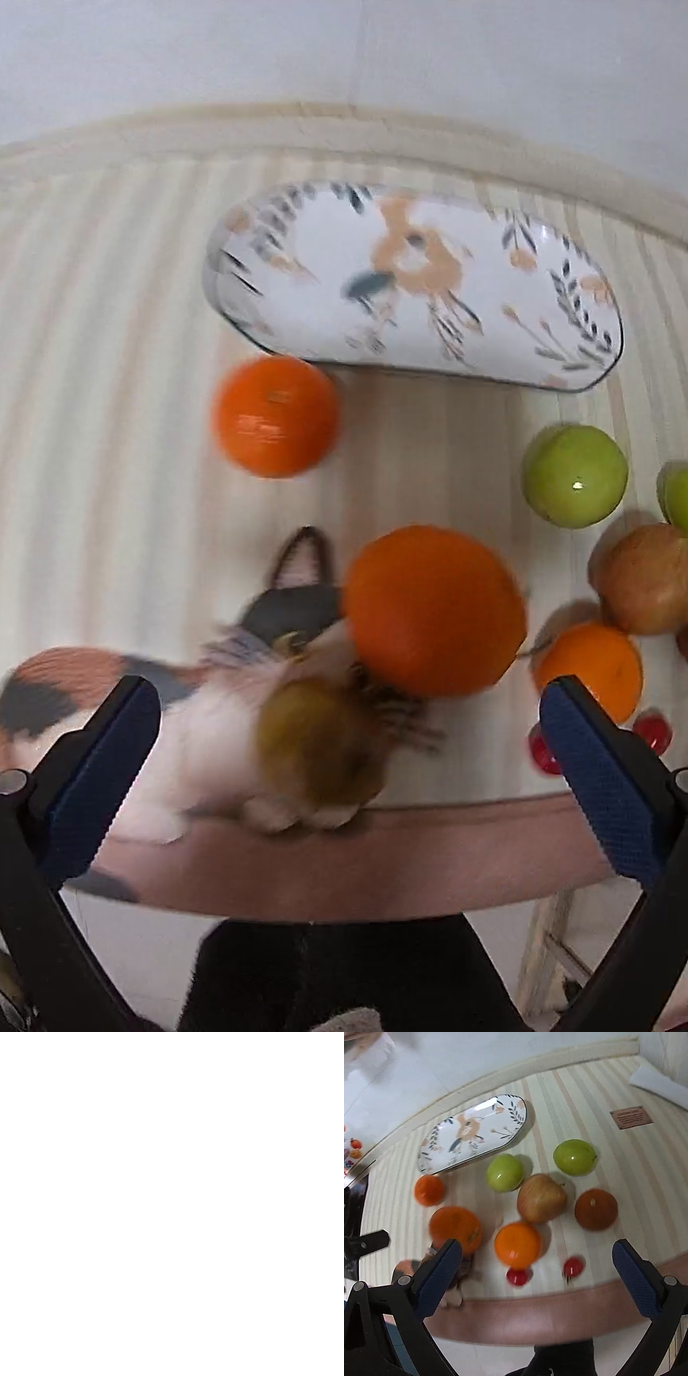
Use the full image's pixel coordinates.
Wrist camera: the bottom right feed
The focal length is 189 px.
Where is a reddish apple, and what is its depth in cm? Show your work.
Position in the image: (541, 1198)
Endpoints: (519, 1215), (560, 1184)
Size in pixels = sqrt((560 - 519)^2 + (1215 - 1184)^2) = 51 px
Real size: about 6.5 cm
Distance = focal length * real size / size in pixels = 189 * 6.5 / 51 = 24.1 cm
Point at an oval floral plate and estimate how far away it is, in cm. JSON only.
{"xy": [473, 1133], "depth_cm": 37.6}
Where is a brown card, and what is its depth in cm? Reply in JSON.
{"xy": [630, 1117], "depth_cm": 29.7}
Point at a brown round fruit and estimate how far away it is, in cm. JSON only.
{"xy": [595, 1209], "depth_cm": 20.4}
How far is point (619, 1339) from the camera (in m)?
0.167
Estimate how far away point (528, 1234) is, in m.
0.224
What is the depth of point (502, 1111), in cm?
37.6
